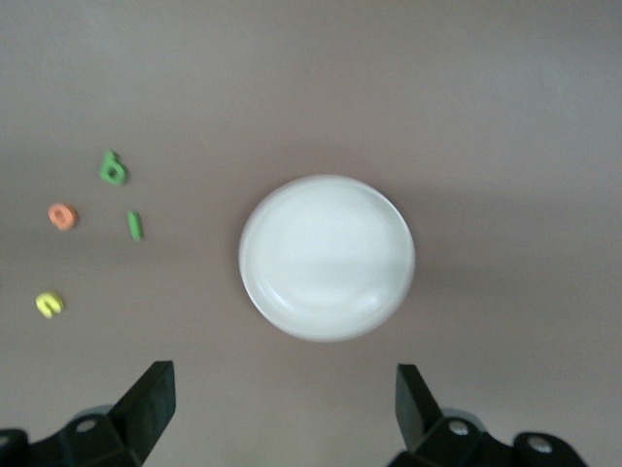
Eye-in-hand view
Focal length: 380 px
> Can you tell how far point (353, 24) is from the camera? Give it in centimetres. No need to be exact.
Point (353, 24) has a depth from the camera of 38 cm.
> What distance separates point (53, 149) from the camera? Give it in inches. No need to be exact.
The depth of point (53, 149) is 16 in.
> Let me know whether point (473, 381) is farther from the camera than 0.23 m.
yes
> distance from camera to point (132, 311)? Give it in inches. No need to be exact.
In this image, the depth of point (132, 311) is roughly 18 in.
